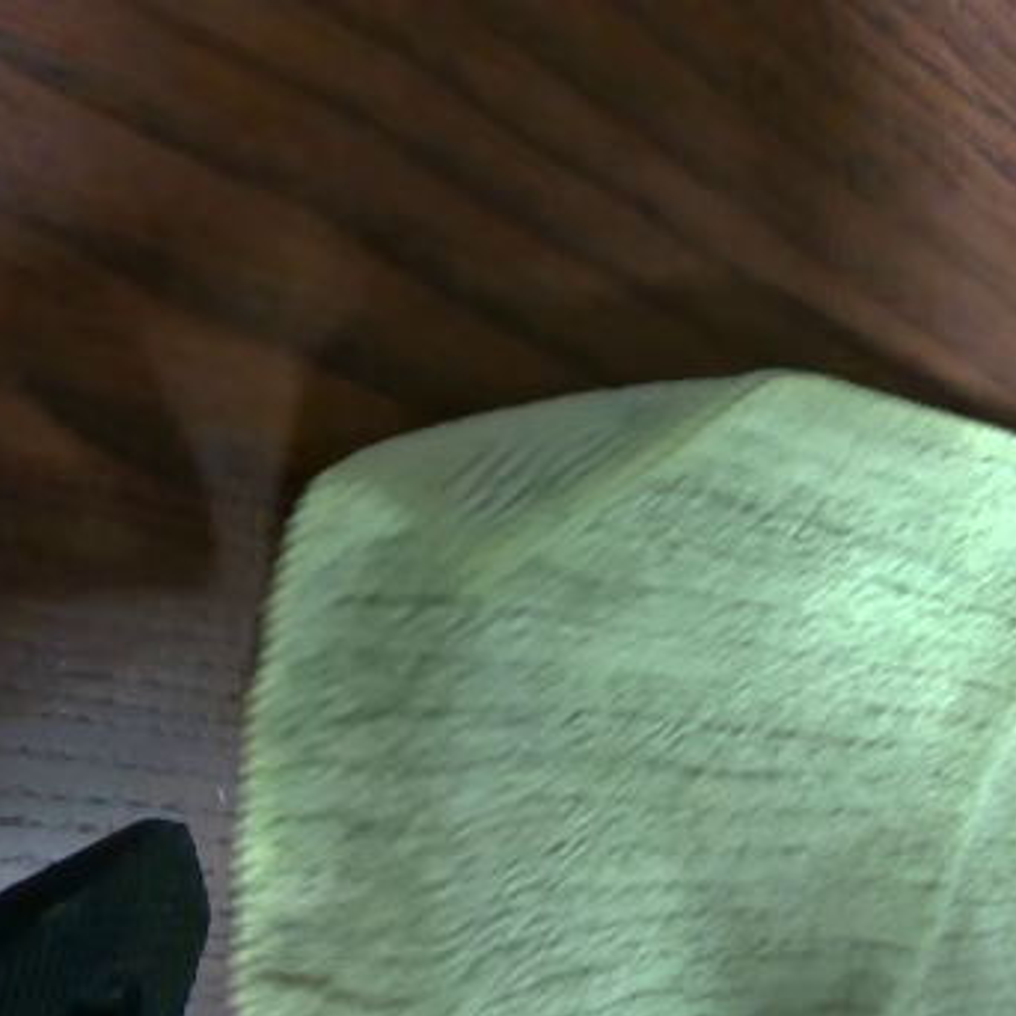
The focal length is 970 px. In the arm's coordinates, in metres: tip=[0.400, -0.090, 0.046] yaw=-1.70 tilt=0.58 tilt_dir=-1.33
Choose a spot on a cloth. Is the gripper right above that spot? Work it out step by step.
Cloth: pixel (759, 663)
Going straight down, the gripper lands at: (452, 698)
Error right in the picture ≈ 0.052 m
Error up in the picture ≈ -0.004 m
Picture right, in the arm's axes = (cos(yaw), sin(yaw)) = (cos(-1.70), sin(-1.70)) = (-0.129, -0.992)
Picture up, in the arm's axes = (-sin(yaw), cos(yaw)) = (0.992, -0.129)
Move = error right × picture right + error up × picture up = 0.052 × (-0.129, -0.992) + (-0.004) × (0.992, -0.129) = (-0.011, -0.051) m
Target = tip + move = (0.400, -0.090) + (-0.011, -0.051) = (0.389, -0.141) m
Length of the move = √((-0.011)² + (-0.051)²) = 0.052 m
Lined up (within 0.02 m)? 0.052 ≥ 0.02, so no
